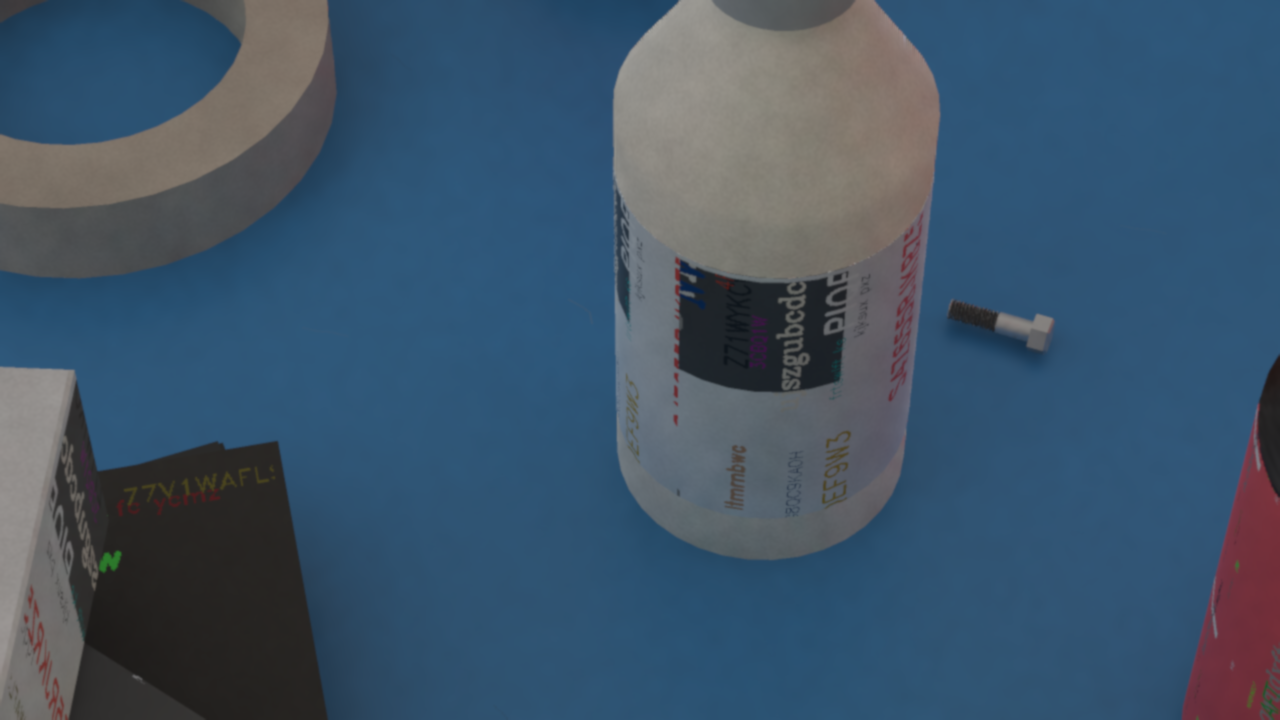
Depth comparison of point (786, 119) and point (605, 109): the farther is point (605, 109).
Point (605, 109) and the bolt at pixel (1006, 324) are 11.6 cm apart.
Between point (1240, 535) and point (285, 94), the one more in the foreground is point (1240, 535).
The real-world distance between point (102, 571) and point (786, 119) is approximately 16.6 cm.
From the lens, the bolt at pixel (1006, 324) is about 68.8 cm away.
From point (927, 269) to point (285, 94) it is 15.4 cm.
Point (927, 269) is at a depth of 70.6 cm.
